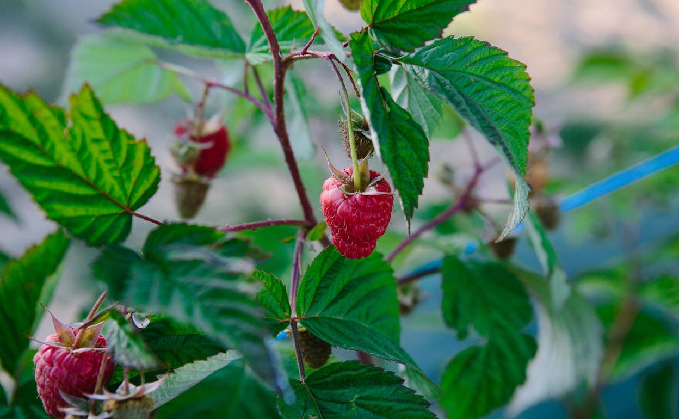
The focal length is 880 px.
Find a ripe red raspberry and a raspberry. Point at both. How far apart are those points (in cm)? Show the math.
Ripe red raspberry: pixel (68, 371), depth ≈ 21.8 cm
Raspberry: pixel (356, 214), depth ≈ 22.7 cm
Offset in the image plane ≈ 8.1 cm
Depth offset = 22.7 − 21.8 = 0.9 cm
Distance = √(offset in the image plane² + depth offset²) = √(8.1² + 0.9²) = 8.1 cm
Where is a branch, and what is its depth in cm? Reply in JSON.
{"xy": [294, 304], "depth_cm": 24.1}
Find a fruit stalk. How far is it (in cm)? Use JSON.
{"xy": [350, 134], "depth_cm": 21.5}
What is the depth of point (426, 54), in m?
0.218
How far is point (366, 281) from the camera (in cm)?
25.4
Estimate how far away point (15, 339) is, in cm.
26.9
